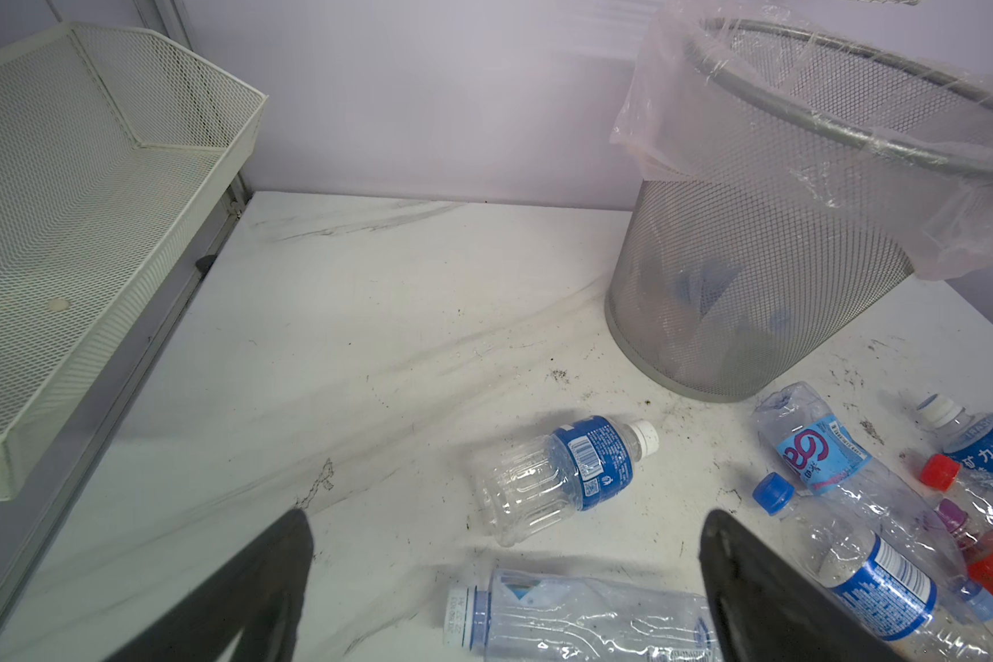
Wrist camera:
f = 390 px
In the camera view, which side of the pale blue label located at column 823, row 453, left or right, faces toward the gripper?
left
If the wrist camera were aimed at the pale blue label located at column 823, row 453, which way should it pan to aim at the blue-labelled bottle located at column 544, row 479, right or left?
left
